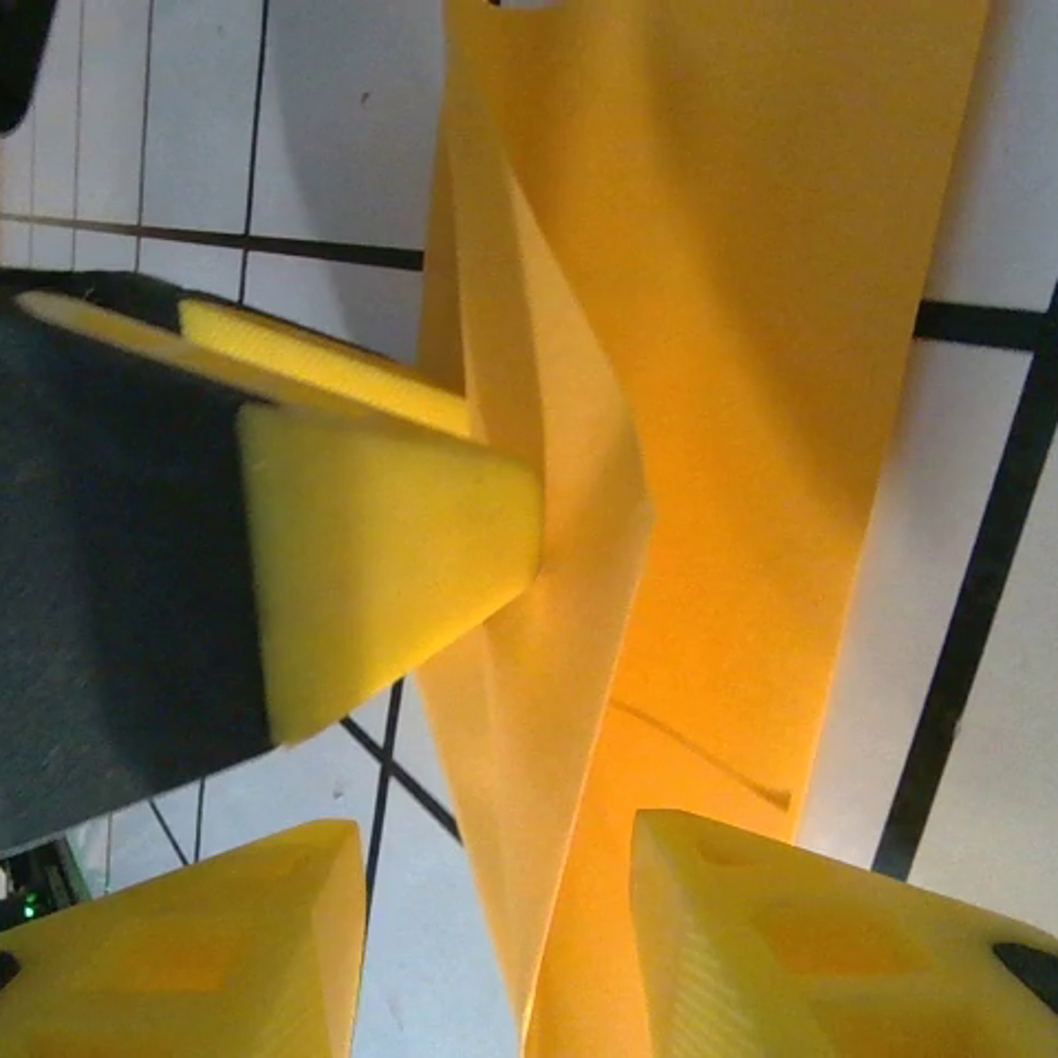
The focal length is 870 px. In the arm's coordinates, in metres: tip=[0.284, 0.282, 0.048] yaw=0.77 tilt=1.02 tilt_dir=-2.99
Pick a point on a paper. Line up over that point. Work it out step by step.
Paper: at (759, 333)
Where the gripper would land: (711, 803)
Offset right in the picture ≈ 0.013 m
Offset up in the picture ≈ 0.059 m
Picture right, in the arm's axes = (cos(yaw), sin(yaw)) = (cos(0.77), sin(0.77)) = (0.718, 0.696)
Picture up, in the arm's axes = (-sin(yaw), cos(yaw)) = (-0.696, 0.718)
Move = offset right × picture right + offset up × picture up = 0.013 × (0.718, 0.696) + 0.059 × (-0.696, 0.718) = (-0.032, 0.051) m
New position = tip + move = (0.284, 0.282) + (-0.032, 0.051) = (0.252, 0.333) m
Length of the move = √((-0.032)² + 0.051²) = 0.060 m
Lined up before the move (within 0.02 m)? 0.060 ≥ 0.02, so no
